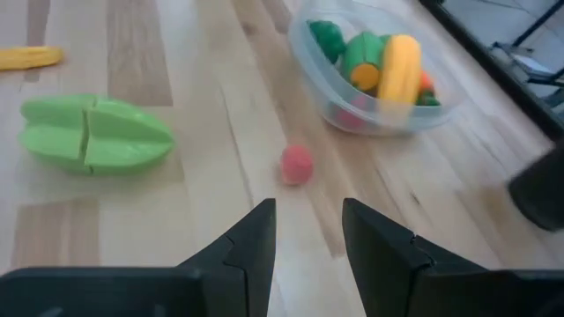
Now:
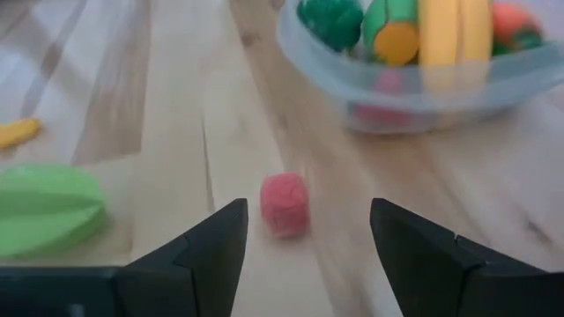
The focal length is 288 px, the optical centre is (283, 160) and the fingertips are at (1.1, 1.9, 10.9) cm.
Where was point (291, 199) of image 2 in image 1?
[307, 161]
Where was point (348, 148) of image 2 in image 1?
[324, 133]
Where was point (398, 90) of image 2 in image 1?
[363, 106]
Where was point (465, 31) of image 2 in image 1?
[407, 84]
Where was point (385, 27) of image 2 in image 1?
[362, 64]
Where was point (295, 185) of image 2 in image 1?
[308, 153]
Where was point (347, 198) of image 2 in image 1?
[325, 167]
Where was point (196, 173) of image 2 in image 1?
[224, 133]
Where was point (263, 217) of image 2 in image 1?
[285, 170]
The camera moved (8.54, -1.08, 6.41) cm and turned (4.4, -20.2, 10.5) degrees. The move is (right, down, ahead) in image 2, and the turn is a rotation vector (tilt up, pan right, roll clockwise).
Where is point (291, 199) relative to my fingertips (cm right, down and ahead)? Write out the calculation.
Match in image 1: (307, 161)
Lens distortion: small
Without the rotation = (307, 161) rotated by (-4.4, 20.2, -10.5) degrees = (419, 170)
Disparity in x = 419 - 291 = 128 px
Pixels from centre = 419 - 283 = 136 px
Depth = (focal length * move right - pixels from centre * move ahead) / disparity = (288 * 8.54 - 136 * 6.41) / 128 = (2459.52 - 871.76) / 128 = 1587.76 / 128 = 12.4 cm
Right of the camera = (x - centre x) * depth / focal length = (291 - 283) * 12.4 / 288 = 0.3 cm
Down from the camera = (y - centre y) * depth / focal length = (199 - 160) * 12.4 / 288 = 1.7 cm
Offset = (right, down, depth) - fingertips = (0.3, 1.7, 12.4) - (1.1, 1.9, 10.9) = (-0.8, -0.2, 1.5) cm
Between the fingers? maybe
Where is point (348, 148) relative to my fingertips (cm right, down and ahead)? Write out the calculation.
Match in image 1: (324, 133)
Lens distortion: small
Without the rotation = (324, 133) rotated by (-4.4, 20.2, -10.5) degrees = (432, 136)
Disparity in x = 432 - 348 = 84 px
Pixels from centre = 432 - 283 = 149 px
Depth = (focal length * move right - pixels from centre * move ahead) / disparity = (288 * 8.54 - 149 * 6.41) / 84 = (2459.52 - 955.09) / 84 = 1504.43 / 84 = 17.9 cm
Right of the camera = (x - centre x) * depth / focal length = (348 - 283) * 17.9 / 288 = 4.0 cm
Down from the camera = (y - centre y) * depth / focal length = (148 - 160) * 17.9 / 288 = -0.7 cm
Offset = (right, down, depth) - fingertips = (4.0, -0.7, 17.9) - (1.1, 1.9, 10.9) = (2.9, -2.6, 7.0) cm
Between the fingers? no
